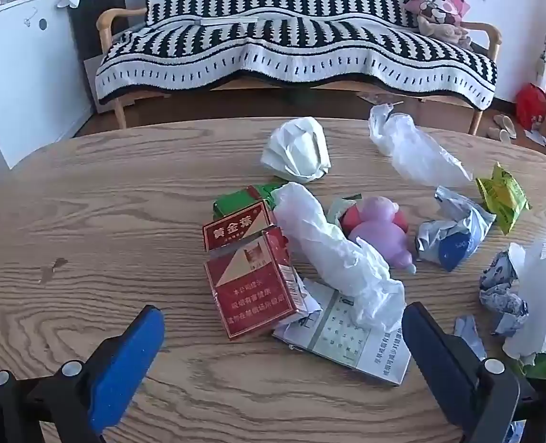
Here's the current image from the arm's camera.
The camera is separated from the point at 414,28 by 112 cm.
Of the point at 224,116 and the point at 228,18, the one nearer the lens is the point at 228,18.
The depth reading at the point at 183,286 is 24 cm.
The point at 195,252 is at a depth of 26 cm.
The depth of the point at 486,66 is 84 cm.
